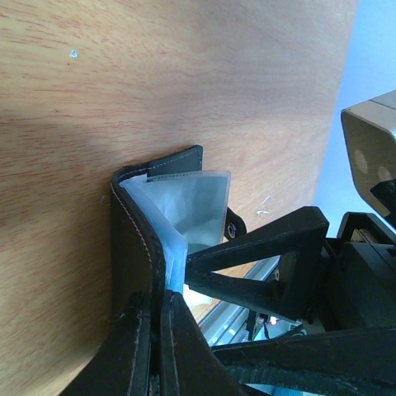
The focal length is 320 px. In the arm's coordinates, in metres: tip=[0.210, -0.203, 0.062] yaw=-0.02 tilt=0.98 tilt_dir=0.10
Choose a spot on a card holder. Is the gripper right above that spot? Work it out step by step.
Card holder: at (136, 227)
Going straight down, the gripper lands at: (38, 254)
Error right in the image: about 0.015 m
Error up in the image: about 0.016 m
Image right, in the arm's axes = (cos(yaw), sin(yaw)) = (cos(-0.02), sin(-0.02)) = (1.000, -0.020)
Image up, in the arm's axes = (-sin(yaw), cos(yaw)) = (0.020, 1.000)
Move = error right * image right + error up * image up = 0.015 * (1.000, -0.020) + 0.016 * (0.020, 1.000) = (0.015, 0.016) m
New position = tip + move = (0.210, -0.203) + (0.015, 0.016) = (0.225, -0.187) m
Length of the move = sqrt(0.015^2 + 0.016^2) = 0.022 m
Lined up (within 0.02 m)? 0.022 >= 0.02, so no
